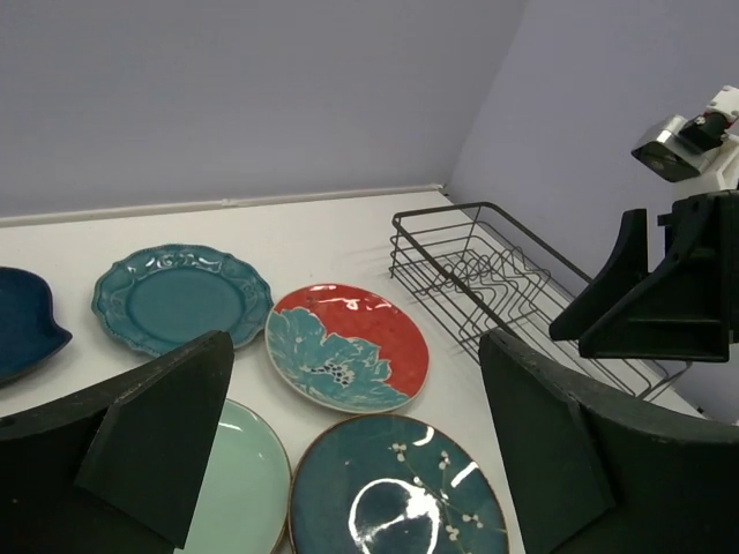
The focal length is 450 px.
Operator: At what distance from the camera does pixel [438, 177] appear? [cm]
Robot: 108.4 centimeters
Operator: Guess how far pixel [337, 387] is from the lens. [cm]
Robot: 52.9 centimeters
Operator: Who is nearer to the camera, pixel [219, 133] or pixel [523, 77]?
Robot: pixel [219, 133]
Operator: Range to pixel [646, 424]? [cm]
Robot: 6.7 centimeters
Operator: Is pixel [56, 89] nearer to the camera than pixel [525, 94], or the other way round?
Robot: pixel [56, 89]
Operator: how far away is pixel [337, 387] from pixel [523, 77]
[cm]
Robot: 74.0 centimeters
